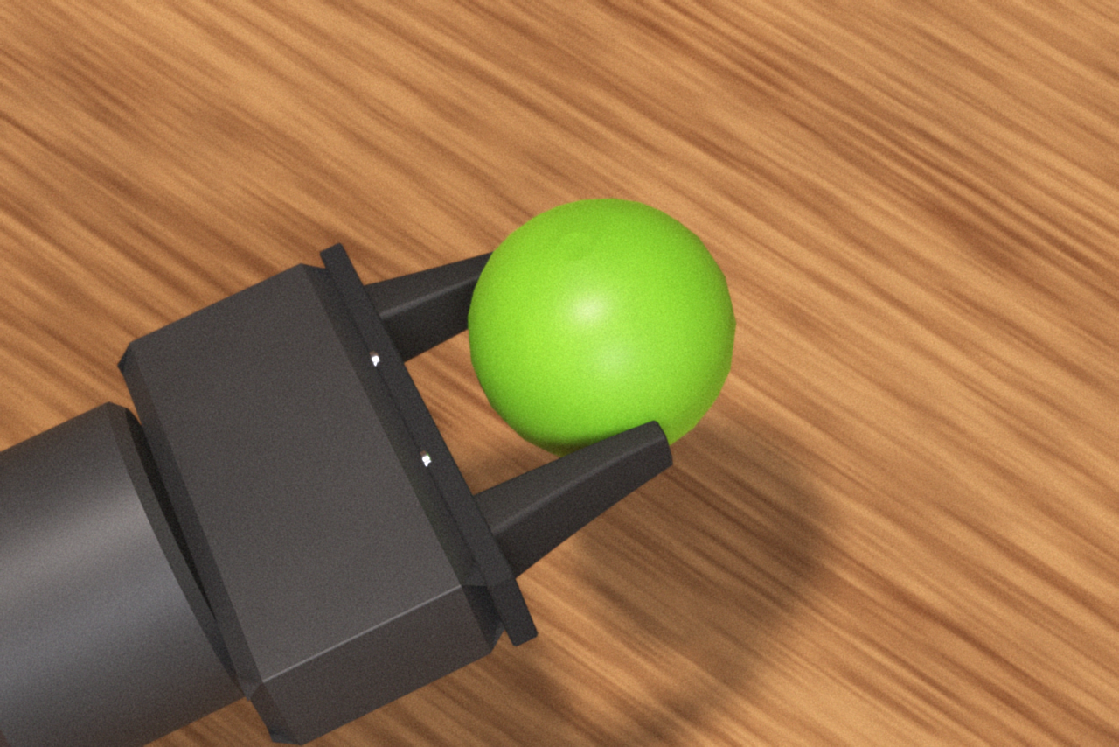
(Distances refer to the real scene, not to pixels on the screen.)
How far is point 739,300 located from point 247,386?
173mm

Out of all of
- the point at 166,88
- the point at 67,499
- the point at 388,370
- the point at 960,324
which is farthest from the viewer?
the point at 166,88

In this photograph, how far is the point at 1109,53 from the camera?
0.633m

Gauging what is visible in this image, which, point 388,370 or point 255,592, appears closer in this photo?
point 255,592

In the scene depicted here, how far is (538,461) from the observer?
1.995 ft

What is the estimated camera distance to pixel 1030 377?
1.985 feet

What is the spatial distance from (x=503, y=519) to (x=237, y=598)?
5.8cm

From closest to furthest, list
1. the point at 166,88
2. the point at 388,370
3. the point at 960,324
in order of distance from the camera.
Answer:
the point at 388,370 → the point at 960,324 → the point at 166,88

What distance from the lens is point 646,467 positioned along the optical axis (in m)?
0.474

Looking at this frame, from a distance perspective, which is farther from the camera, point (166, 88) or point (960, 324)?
point (166, 88)

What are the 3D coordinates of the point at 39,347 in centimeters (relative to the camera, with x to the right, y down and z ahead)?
(-14.9, -0.7, 63.0)

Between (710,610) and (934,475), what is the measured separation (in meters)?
0.072

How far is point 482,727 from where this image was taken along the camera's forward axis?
0.586 metres

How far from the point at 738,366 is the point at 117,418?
0.662 ft

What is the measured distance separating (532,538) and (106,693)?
0.094 meters

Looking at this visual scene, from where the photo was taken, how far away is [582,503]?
1.541 ft

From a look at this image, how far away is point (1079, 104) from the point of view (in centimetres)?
62.9

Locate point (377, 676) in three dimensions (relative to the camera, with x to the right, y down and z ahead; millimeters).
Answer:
(-38, 63, 456)

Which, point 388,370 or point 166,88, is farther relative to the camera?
point 166,88

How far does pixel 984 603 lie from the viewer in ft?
1.924

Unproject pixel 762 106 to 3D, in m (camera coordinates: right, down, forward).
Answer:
(0.059, -0.077, 0.636)

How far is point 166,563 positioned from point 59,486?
29 millimetres

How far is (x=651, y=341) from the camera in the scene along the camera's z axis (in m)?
0.467
